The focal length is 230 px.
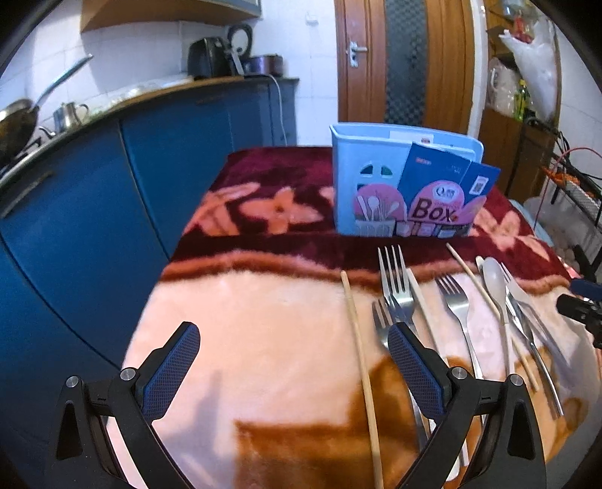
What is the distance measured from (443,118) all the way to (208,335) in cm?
160.8

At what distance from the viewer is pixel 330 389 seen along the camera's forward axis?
0.432ft

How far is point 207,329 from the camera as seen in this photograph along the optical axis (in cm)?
16.8

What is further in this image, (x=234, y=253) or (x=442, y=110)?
(x=442, y=110)

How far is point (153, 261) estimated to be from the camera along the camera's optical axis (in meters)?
0.61

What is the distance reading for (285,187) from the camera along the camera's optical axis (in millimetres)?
331

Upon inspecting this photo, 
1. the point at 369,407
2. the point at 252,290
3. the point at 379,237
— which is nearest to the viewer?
the point at 369,407

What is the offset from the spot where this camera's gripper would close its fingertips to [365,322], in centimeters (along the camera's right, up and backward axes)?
(5.3, -1.5, -3.6)

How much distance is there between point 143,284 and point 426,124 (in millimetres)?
1651

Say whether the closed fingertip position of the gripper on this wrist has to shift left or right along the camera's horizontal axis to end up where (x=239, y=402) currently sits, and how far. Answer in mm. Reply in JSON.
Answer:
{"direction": "left", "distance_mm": 37}

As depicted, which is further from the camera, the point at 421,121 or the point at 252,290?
the point at 421,121

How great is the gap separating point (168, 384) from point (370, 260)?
0.19 meters

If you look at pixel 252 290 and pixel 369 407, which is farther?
pixel 252 290

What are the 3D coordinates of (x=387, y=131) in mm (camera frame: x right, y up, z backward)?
(102, 140, -217)

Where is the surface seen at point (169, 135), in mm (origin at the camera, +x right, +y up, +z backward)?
(-368, 354, -533)

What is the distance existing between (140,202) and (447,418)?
0.69 meters

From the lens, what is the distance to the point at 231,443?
10.5 centimetres

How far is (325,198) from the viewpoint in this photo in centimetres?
30.5

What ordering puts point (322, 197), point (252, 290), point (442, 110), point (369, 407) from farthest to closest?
point (442, 110)
point (322, 197)
point (252, 290)
point (369, 407)

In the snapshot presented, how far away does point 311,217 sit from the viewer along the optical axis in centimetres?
28.6

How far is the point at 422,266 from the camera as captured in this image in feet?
0.67

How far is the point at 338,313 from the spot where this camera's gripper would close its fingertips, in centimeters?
5.6

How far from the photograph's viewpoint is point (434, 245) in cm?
22.5

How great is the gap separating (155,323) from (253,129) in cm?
102.6

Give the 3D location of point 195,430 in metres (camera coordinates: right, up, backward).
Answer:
(-0.065, -0.113, -0.110)

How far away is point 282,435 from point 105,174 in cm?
60.0

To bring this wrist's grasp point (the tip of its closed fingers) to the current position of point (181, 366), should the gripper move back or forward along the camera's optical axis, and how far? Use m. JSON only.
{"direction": "back", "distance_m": 0.046}
